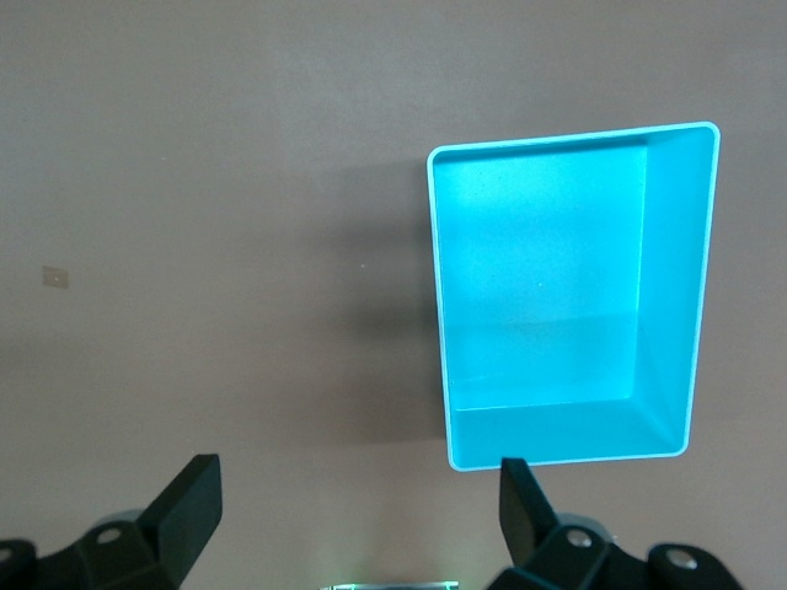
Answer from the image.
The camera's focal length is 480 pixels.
Question: In image terms, is the turquoise bin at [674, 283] left of the end effector? Format: JSON
Answer: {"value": false}

Question: how far forward along the gripper's axis is the turquoise bin relative to the finger tips
Answer in inches. Format: JSON
Answer: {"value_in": 11.8}

